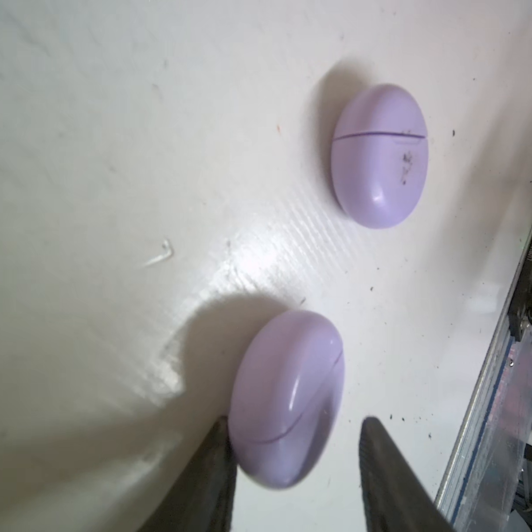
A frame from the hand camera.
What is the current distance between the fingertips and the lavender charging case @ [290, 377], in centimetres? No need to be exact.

My estimate: 3 cm.

